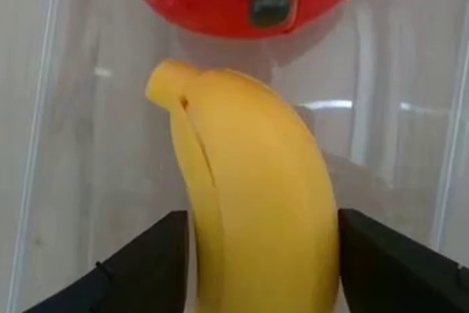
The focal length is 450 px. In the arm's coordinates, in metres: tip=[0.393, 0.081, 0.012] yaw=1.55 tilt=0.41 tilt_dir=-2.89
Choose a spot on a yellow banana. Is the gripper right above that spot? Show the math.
Yellow banana: at (257, 164)
Spot straight below the gripper: (262, 228)
Offset right in the picture ≈ 0.000 m
Offset up in the picture ≈ 0.015 m
Picture right, in the arm's axes = (cos(yaw), sin(yaw)) = (cos(1.55), sin(1.55)) = (0.021, 1.000)
Picture up, in the arm's axes = (-sin(yaw), cos(yaw)) = (-1.000, 0.021)
Move = offset right × picture right + offset up × picture up = 0.000 × (0.021, 1.000) + 0.015 × (-1.000, 0.021) = (-0.015, 0.000) m
New position = tip + move = (0.393, 0.081) + (-0.015, 0.000) = (0.378, 0.081) m
Distance to move = √((-0.015)² + 0.000²) = 0.015 m
Lined up (within 0.02 m)? 0.015 < 0.02, so yes
